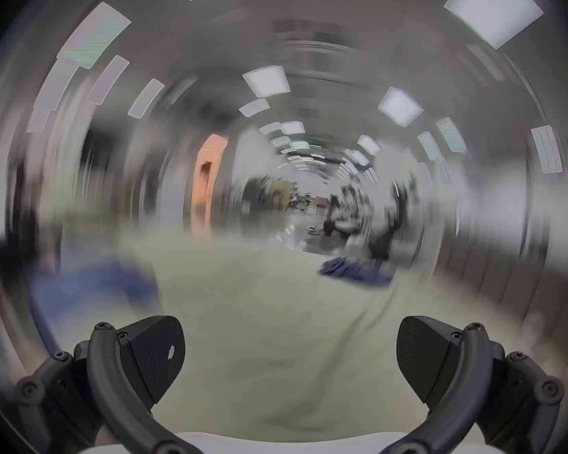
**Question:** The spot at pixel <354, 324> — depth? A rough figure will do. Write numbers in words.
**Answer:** Forty-seven centimetres

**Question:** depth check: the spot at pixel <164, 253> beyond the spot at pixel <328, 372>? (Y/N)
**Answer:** Y

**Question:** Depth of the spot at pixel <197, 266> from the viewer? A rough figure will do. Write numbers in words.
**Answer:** Eighty-two centimetres

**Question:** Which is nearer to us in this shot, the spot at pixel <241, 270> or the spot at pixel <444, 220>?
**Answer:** The spot at pixel <241, 270>

